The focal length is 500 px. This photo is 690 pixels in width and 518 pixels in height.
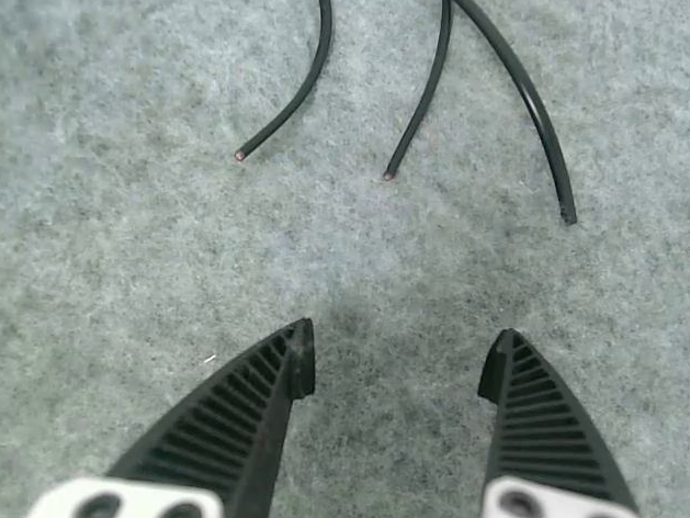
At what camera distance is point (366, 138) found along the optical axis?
0.171 m

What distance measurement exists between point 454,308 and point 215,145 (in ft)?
0.308

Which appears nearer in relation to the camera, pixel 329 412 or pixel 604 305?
pixel 329 412

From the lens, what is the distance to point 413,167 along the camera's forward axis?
17.2 centimetres

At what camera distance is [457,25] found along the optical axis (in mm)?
189

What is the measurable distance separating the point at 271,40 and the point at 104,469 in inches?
5.62

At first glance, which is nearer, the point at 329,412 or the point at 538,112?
the point at 329,412

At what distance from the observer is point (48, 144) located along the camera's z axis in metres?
0.150

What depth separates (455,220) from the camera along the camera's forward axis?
17.1 centimetres

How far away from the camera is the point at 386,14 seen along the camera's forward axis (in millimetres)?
183

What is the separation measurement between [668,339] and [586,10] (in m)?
0.133

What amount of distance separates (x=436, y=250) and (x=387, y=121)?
4.8cm

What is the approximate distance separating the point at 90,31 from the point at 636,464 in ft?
0.743

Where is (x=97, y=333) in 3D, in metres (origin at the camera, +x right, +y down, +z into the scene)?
(-0.070, 0.021, 0.142)

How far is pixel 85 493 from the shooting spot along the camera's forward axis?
2.83 inches

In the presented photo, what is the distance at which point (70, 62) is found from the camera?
0.157 meters

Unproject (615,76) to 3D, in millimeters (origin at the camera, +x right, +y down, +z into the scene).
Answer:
(107, -72, 199)

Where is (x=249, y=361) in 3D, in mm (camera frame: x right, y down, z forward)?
(-21, 23, 111)

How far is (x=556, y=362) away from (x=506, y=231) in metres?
0.047

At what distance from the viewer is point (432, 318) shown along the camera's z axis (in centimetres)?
16.1

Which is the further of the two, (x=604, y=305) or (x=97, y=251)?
(x=604, y=305)
